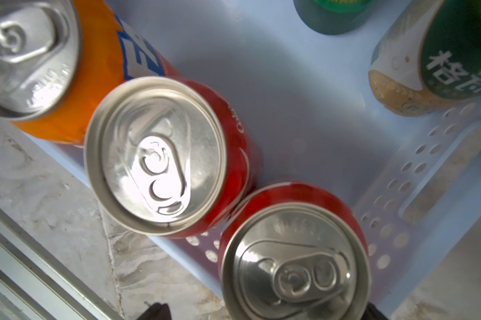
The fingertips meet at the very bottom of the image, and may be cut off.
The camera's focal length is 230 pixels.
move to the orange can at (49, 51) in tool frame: left 3.2 inches, then up 3.6 inches, then forward 1.3 inches
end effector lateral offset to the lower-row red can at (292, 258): right 0.4 inches
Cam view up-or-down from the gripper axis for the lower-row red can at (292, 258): up
